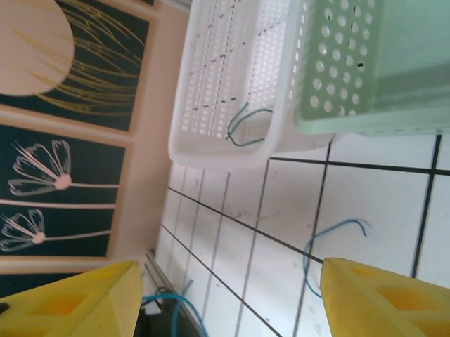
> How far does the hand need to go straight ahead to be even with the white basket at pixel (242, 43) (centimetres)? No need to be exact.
44 centimeters forward.
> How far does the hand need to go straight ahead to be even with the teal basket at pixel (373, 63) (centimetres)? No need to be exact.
21 centimeters forward.
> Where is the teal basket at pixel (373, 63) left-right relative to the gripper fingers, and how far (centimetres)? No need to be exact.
Probably 13 centimeters right.
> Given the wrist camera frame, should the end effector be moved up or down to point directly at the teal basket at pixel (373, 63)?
Needs to go up.
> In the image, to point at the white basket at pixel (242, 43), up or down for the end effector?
Up.
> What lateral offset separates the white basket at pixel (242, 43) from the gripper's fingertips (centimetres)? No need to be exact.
3 centimeters right to line up with the white basket at pixel (242, 43).
